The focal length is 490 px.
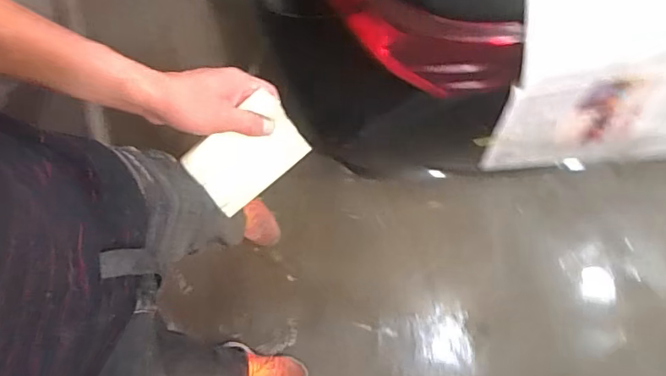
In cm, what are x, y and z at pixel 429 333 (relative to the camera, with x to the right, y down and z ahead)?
(28.1, 42.0, 143.3)

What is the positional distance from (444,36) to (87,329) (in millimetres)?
499

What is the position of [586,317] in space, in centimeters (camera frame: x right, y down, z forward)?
(69.9, 35.7, 135.9)

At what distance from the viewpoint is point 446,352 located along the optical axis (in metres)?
1.42

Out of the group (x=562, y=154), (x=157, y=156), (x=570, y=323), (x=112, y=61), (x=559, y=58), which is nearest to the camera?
(x=112, y=61)

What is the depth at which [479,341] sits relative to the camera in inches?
57.24

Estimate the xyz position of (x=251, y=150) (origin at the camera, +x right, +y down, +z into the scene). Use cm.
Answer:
(-9.1, -4.2, 55.0)

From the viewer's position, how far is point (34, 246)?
36.2 centimetres

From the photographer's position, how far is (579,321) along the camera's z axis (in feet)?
4.47

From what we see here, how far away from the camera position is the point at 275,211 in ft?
5.03

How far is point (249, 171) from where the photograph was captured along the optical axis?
1.833 feet

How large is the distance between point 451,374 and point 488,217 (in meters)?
0.46

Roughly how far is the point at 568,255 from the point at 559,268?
4.5 centimetres

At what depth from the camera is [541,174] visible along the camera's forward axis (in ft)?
4.70

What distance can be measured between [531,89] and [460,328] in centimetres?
95.8

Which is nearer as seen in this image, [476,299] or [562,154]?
[562,154]

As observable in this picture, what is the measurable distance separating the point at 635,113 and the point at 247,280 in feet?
3.62

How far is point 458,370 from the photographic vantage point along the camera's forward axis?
1.41 meters

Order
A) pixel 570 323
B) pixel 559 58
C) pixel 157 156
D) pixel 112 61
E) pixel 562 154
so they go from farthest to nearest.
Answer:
pixel 570 323 > pixel 562 154 > pixel 157 156 > pixel 559 58 > pixel 112 61

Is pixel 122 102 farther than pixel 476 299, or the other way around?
pixel 476 299

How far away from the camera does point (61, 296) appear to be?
1.355 ft

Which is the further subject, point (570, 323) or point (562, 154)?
point (570, 323)

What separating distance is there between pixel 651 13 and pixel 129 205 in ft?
2.19
